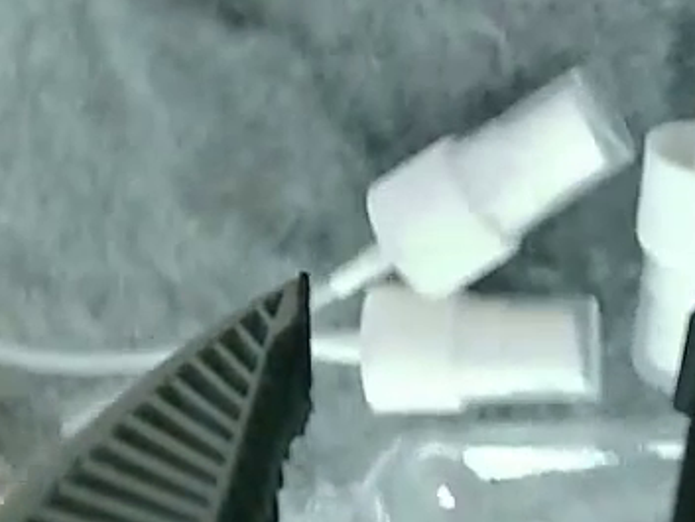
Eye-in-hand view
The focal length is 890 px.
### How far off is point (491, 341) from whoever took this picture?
about 15.3 centimeters

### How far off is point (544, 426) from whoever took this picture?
about 17.7 centimeters

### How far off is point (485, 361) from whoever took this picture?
about 15.3 centimeters

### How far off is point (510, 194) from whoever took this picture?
about 14.0 centimeters

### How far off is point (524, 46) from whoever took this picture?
about 14.9 centimeters

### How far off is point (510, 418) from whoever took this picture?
about 17.9 centimeters

